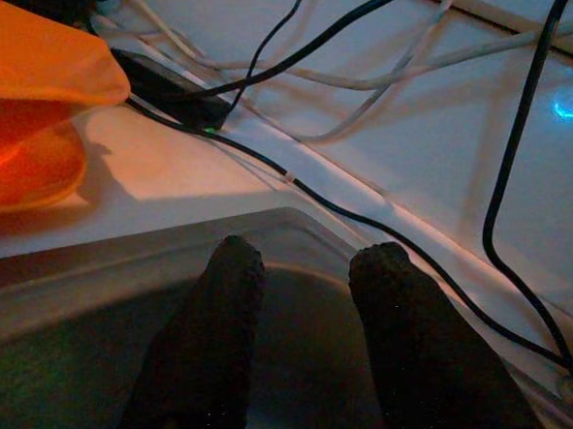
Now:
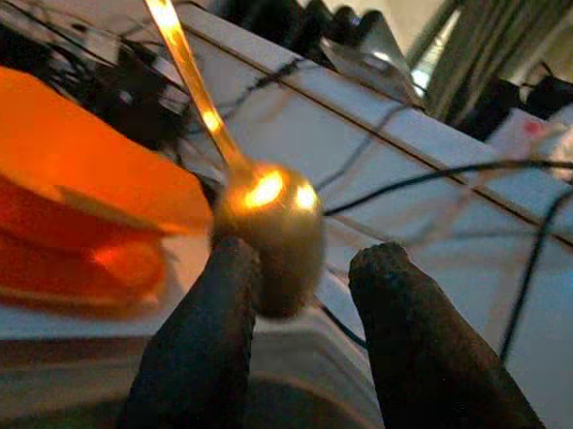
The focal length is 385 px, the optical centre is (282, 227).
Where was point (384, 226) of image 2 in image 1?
[353, 69]
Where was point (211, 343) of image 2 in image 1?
on the gripper
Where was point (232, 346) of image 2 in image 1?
on the gripper
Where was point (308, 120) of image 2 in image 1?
out of view
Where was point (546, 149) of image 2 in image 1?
out of view
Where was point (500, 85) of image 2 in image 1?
out of view
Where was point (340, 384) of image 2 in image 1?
[326, 257]
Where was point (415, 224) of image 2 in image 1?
[388, 63]
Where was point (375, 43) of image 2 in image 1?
out of view
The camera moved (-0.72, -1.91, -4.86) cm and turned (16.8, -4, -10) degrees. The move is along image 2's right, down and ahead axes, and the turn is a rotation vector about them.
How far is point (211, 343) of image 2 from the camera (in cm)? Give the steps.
Same point in image 1: it moves with the camera, so can't triangulate
Depth by eye ≈ 6.4 cm
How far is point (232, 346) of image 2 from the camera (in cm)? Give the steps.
Same point in image 1: it moves with the camera, so can't triangulate
Depth by eye ≈ 6.5 cm
